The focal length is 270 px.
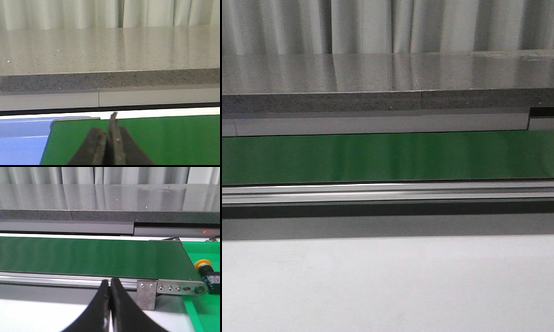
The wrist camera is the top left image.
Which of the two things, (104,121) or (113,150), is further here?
(104,121)

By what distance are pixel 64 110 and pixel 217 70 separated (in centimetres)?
35.2

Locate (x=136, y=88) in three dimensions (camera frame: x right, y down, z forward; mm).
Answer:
(59, 12, 611)

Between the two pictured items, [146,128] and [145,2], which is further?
[145,2]

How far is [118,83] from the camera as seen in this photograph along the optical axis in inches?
23.81

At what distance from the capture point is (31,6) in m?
1.184

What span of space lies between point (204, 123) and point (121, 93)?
0.230m

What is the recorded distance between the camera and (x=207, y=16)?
123.9 centimetres

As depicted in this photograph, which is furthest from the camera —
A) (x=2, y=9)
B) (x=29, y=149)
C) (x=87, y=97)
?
(x=2, y=9)

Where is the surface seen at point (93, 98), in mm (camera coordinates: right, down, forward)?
(-38, 35, 618)

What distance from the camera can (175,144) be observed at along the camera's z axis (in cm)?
37.2

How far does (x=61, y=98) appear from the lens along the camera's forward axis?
2.016 feet

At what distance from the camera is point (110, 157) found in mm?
104

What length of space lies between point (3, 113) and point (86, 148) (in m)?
0.574

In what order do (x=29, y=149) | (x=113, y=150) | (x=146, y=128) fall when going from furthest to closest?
1. (x=29, y=149)
2. (x=146, y=128)
3. (x=113, y=150)

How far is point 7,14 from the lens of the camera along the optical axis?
3.845ft

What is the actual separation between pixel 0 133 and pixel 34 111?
0.378 feet

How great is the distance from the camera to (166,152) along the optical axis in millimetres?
356

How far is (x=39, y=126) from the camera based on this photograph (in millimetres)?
520

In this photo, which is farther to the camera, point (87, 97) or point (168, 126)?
point (87, 97)

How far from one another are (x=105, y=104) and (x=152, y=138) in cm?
25.0

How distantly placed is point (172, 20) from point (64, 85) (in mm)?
773

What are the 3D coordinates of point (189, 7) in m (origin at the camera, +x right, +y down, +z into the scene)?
(0.344, -0.322, 1.198)
